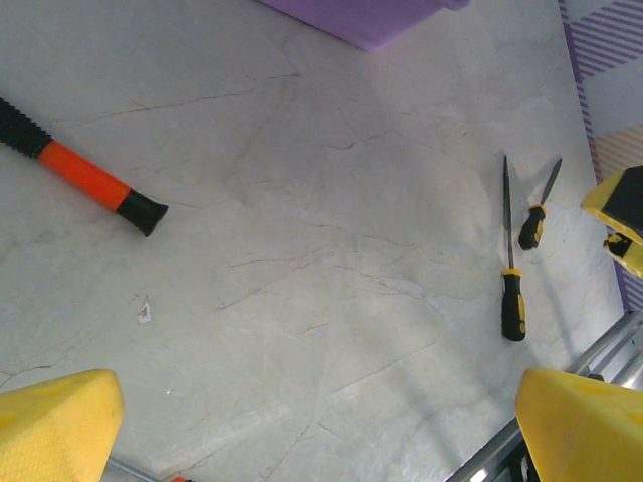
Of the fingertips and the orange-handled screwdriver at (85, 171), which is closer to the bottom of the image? The fingertips.
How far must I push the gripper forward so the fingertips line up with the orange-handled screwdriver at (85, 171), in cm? ~8.0 cm.
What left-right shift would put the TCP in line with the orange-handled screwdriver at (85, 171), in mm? 89 mm to the left.
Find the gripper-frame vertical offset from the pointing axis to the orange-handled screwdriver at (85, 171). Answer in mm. 31 mm up.
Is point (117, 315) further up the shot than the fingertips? Yes.
